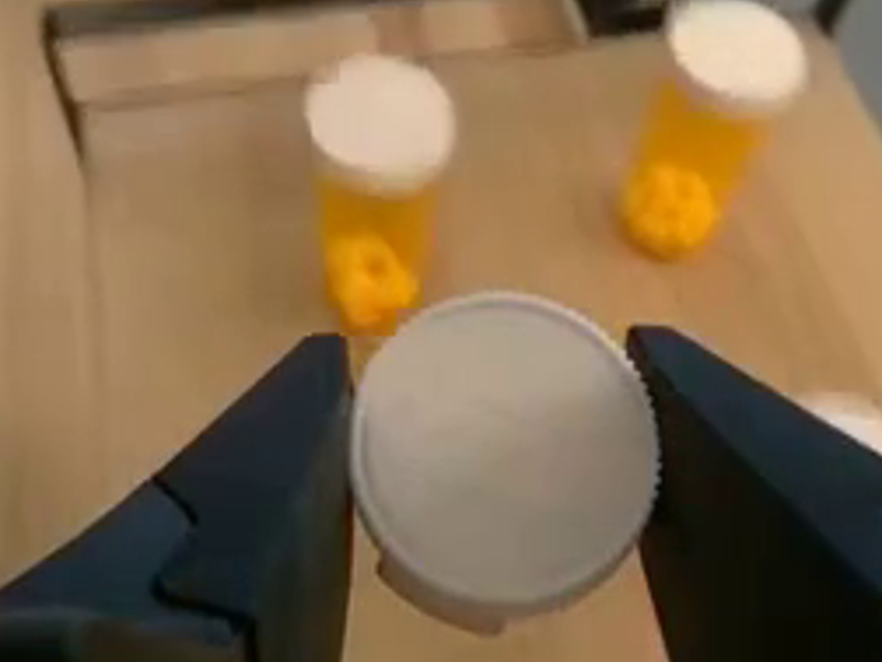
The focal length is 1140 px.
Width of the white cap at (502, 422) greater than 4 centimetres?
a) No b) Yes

a

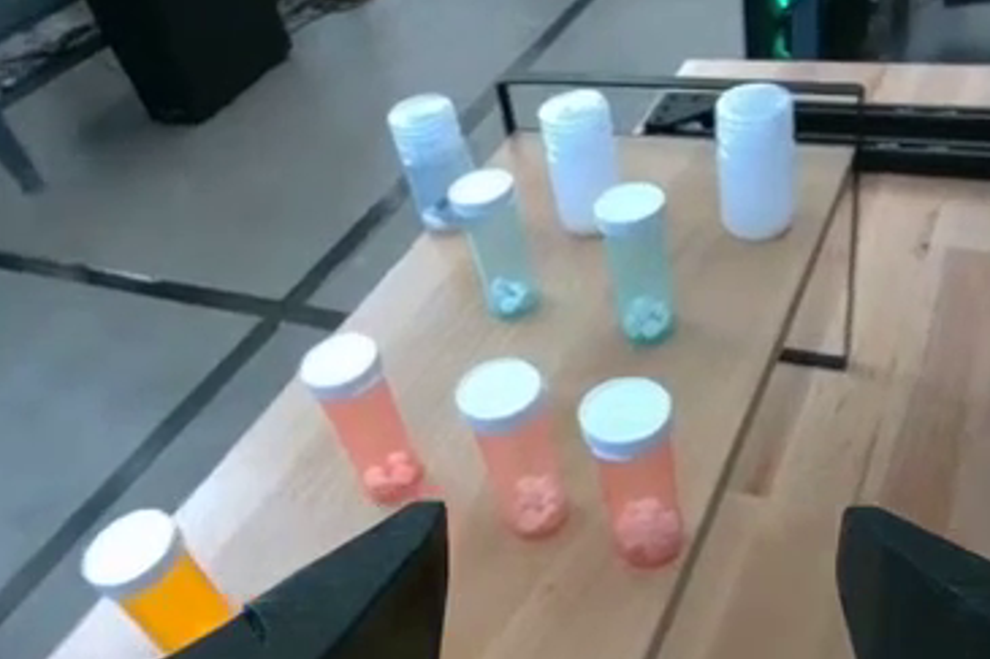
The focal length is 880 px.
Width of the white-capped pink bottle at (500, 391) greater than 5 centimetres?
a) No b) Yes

a

